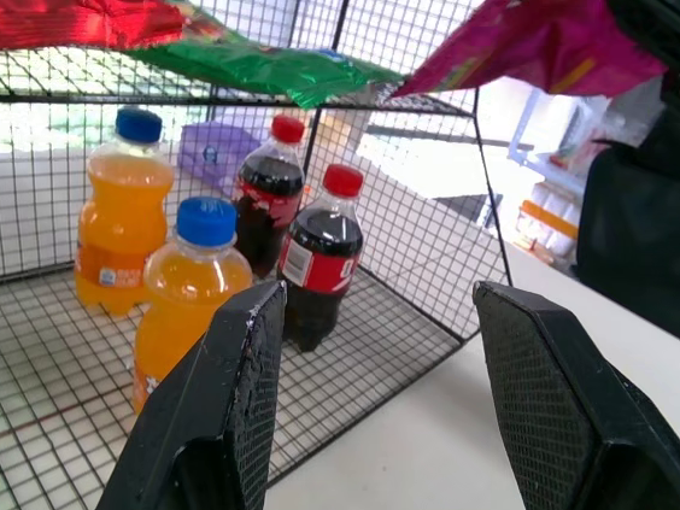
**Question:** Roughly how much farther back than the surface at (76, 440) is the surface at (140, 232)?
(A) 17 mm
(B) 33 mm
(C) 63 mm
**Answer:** (C) 63 mm

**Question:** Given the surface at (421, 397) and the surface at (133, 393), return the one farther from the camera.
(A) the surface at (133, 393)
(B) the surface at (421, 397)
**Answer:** (B) the surface at (421, 397)

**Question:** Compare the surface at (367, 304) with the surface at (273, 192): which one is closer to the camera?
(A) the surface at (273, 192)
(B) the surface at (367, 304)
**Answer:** (A) the surface at (273, 192)

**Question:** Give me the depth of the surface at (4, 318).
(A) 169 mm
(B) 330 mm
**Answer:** (B) 330 mm

